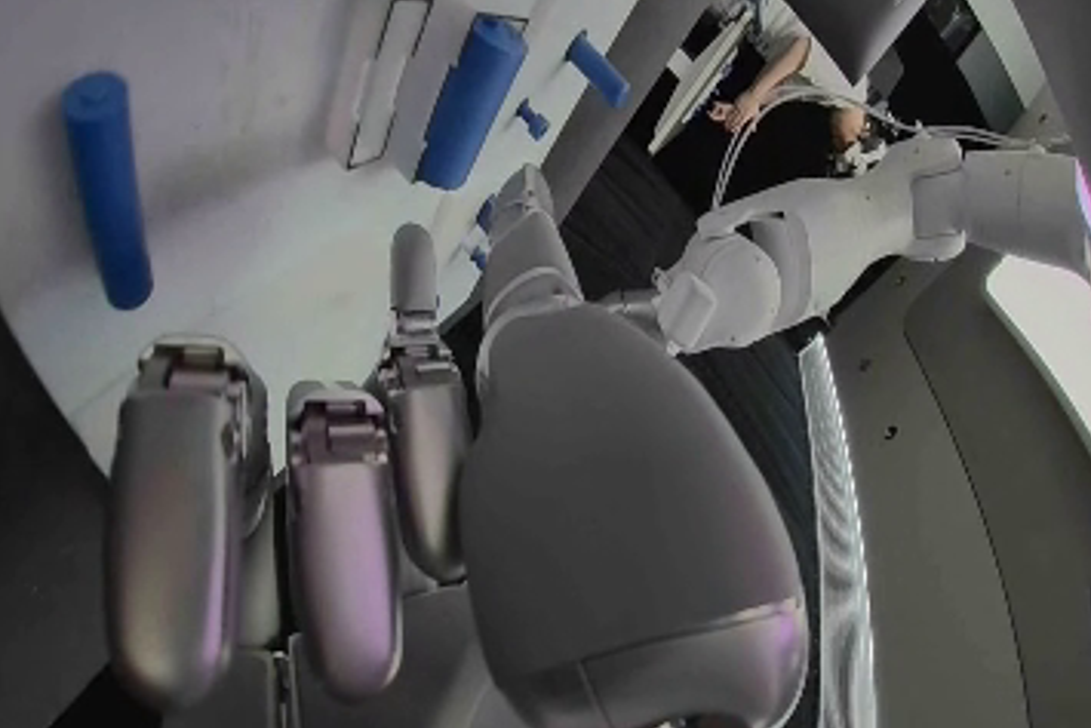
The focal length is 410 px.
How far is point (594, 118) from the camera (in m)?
0.458
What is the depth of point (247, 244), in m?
0.130
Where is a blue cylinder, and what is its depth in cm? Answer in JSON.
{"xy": [493, 56], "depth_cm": 13.1}
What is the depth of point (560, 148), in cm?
44.0
